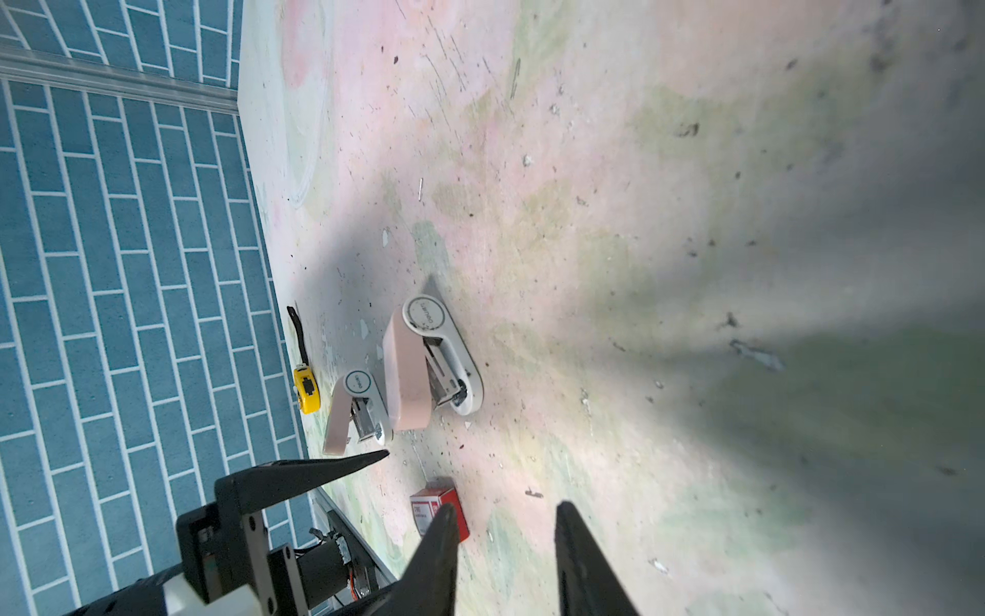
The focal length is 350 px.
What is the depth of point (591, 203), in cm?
11.8
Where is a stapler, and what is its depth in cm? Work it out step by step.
Pixel: (432, 375)
Edges: (405, 302), (437, 407)
Span in pixels = √((437 - 405)² + (407 - 302)²) = 110 px
Physical span ≈ 5.5 cm
Depth = focal length × physical span / span in pixels = 350 × 5.5 / 110 = 17.5 cm
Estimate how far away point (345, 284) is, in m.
0.34
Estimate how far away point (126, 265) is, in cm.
60.0
